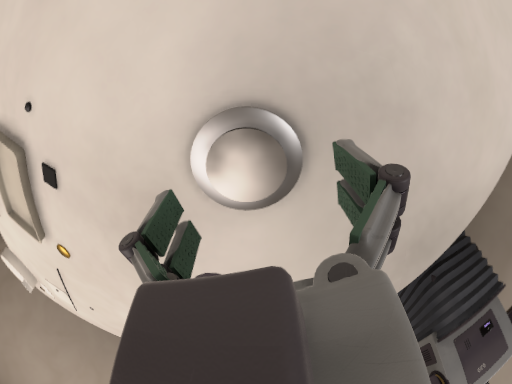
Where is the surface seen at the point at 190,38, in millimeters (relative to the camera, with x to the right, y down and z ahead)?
(-57, -134, 128)

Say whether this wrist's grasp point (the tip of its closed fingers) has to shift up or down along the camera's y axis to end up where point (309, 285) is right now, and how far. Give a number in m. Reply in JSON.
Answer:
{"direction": "down", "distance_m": 0.023}

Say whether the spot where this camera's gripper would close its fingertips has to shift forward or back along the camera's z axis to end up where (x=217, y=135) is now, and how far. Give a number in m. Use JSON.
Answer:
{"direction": "forward", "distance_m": 0.031}

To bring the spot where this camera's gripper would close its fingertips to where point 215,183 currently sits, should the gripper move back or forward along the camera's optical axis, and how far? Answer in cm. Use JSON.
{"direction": "forward", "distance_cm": 5.2}

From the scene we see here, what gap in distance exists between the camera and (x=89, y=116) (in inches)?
6.10

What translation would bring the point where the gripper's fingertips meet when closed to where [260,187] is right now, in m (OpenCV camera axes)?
(0.003, -0.007, 0.056)

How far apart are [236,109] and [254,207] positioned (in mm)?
105

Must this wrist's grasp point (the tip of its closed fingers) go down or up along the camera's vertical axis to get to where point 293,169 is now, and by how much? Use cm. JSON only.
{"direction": "up", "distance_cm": 2.5}

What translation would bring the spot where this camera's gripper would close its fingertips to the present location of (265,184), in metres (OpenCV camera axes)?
(0.008, -0.010, 0.054)

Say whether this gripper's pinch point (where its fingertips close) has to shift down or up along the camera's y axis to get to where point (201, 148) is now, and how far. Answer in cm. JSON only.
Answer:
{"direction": "up", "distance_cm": 4.3}

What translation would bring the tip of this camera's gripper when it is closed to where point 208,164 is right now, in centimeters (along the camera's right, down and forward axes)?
(-4.5, -2.8, 4.1)

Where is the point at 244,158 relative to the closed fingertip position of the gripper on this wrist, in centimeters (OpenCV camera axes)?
(-1.2, -3.3, 3.9)

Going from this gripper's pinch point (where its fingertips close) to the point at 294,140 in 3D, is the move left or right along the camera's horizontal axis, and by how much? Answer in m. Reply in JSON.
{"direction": "right", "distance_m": 0.034}

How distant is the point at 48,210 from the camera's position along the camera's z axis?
22.5 centimetres

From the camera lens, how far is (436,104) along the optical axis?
6.05 inches

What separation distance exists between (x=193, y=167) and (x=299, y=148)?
104mm

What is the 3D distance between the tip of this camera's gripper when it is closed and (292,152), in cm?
6.7

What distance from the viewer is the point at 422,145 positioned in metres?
0.185

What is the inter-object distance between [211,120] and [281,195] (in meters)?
0.103

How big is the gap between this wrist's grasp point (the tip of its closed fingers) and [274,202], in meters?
0.078
